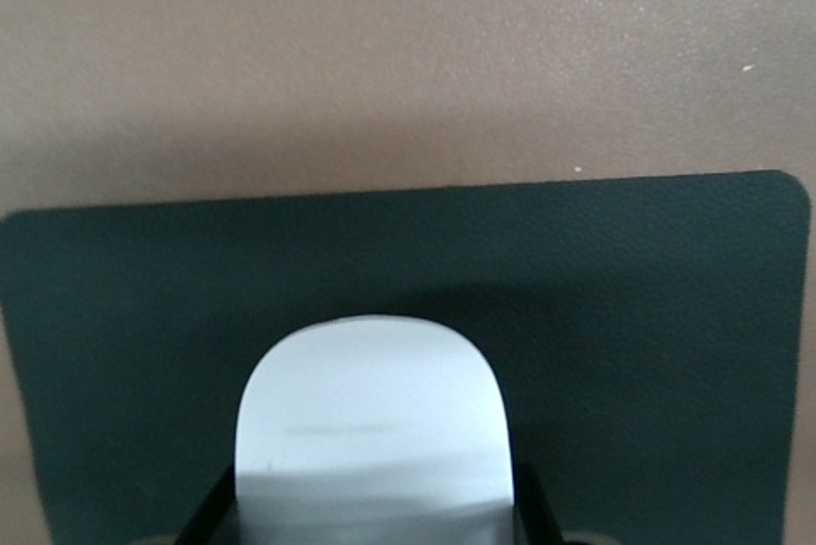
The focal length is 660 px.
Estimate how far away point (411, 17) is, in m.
0.158
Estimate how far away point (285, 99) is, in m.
0.162
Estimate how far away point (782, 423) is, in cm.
18.1
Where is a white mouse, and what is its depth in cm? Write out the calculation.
Pixel: (375, 471)
Edge pixels: (236, 480), (511, 480)
Apparent span = 511 - 236 = 275 px
Actual span ≈ 6.1 cm
Depth = focal length · actual span / apparent span = 660 · 6.1 / 275 = 14.6 cm
